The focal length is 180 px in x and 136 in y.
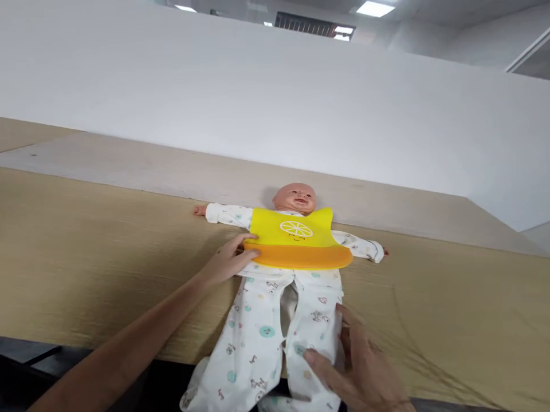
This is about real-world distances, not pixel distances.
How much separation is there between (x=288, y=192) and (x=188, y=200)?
282 mm

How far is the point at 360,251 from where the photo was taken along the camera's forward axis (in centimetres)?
44.8

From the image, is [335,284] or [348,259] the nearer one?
[335,284]

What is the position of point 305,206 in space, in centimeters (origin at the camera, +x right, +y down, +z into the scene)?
(7.4, 0.1, 45.0)

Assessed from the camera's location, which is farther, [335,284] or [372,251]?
[372,251]

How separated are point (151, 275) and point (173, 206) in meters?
0.230

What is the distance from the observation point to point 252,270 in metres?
0.306

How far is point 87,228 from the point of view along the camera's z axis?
1.170ft

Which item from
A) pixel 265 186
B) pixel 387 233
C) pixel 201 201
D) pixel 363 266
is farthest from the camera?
pixel 265 186

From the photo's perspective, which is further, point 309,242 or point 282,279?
point 309,242

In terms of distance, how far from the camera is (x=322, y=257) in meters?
0.344

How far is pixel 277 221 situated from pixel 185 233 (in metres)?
0.220

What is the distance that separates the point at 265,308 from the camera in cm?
26.9

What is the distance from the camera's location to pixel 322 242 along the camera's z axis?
378 mm

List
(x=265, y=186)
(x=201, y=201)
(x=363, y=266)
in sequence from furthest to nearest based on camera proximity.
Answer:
(x=265, y=186) > (x=201, y=201) > (x=363, y=266)

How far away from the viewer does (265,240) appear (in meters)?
0.365

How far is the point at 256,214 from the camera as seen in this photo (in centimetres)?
43.4

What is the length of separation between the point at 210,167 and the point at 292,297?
0.603 m

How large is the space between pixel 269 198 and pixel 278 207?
0.378 feet

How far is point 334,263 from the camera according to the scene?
13.28 inches

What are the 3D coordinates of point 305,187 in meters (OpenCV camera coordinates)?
(0.079, -0.065, 0.485)

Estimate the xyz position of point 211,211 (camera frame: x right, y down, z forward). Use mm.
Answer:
(-162, 18, 442)

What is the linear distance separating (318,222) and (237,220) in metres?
0.195
